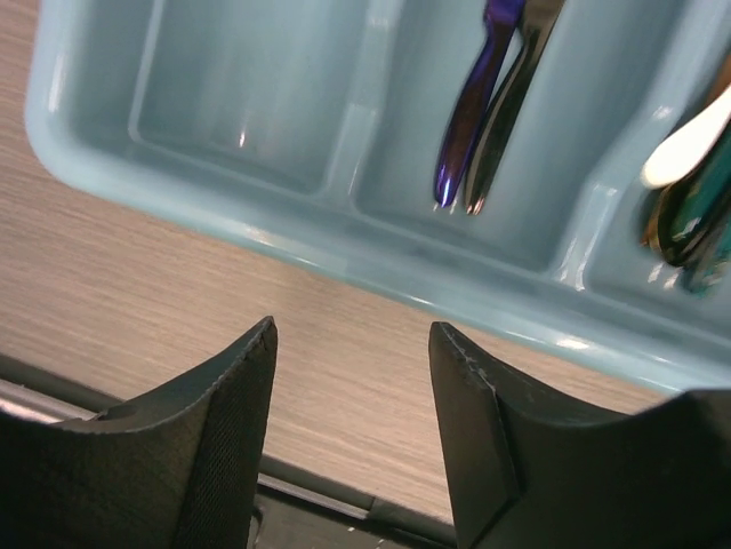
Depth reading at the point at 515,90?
24.7 centimeters
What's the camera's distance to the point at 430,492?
30.2 centimeters
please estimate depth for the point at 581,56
24.1 centimeters
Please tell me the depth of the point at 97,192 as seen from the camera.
19.7 centimeters
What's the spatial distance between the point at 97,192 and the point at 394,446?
22.8 centimeters
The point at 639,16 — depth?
23.2 centimeters
